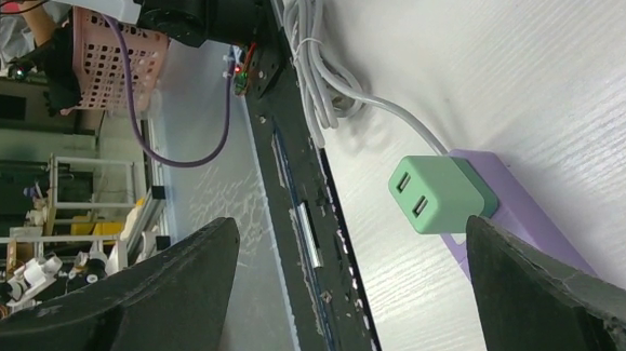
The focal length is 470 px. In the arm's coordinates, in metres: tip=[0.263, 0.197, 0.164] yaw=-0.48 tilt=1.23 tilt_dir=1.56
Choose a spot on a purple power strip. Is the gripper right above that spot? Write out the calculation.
Purple power strip: pixel (520, 216)
Spot straight below the gripper: (589, 224)
Offset right in the picture ~ -0.025 m
Offset up in the picture ~ 0.005 m
Picture right, in the arm's axes = (cos(yaw), sin(yaw)) = (cos(-0.48), sin(-0.48)) = (0.887, -0.462)
Picture up, in the arm's axes = (-sin(yaw), cos(yaw)) = (0.462, 0.887)
Move = offset right * picture right + offset up * picture up = -0.025 * (0.887, -0.462) + 0.005 * (0.462, 0.887) = (-0.020, 0.016) m
New position = tip + move = (0.263, 0.197) + (-0.020, 0.016) = (0.243, 0.213) m
Distance to move = sqrt((-0.020)**2 + 0.016**2) = 0.026 m
Lined up (within 0.02 m)? 0.026 >= 0.02, so no
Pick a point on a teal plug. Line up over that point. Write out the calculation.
Teal plug: pixel (441, 192)
Spot straight below the gripper: (589, 224)
Offset right in the picture ~ -0.040 m
Offset up in the picture ~ 0.016 m
Picture right, in the arm's axes = (cos(yaw), sin(yaw)) = (cos(-0.48), sin(-0.48)) = (0.887, -0.462)
Picture up, in the arm's axes = (-sin(yaw), cos(yaw)) = (0.462, 0.887)
Move = offset right * picture right + offset up * picture up = -0.040 * (0.887, -0.462) + 0.016 * (0.462, 0.887) = (-0.028, 0.033) m
New position = tip + move = (0.263, 0.197) + (-0.028, 0.033) = (0.235, 0.230) m
Distance to move = sqrt((-0.028)**2 + 0.033**2) = 0.043 m
Lined up to begin with (within 0.02 m)? 0.043 >= 0.02, so no
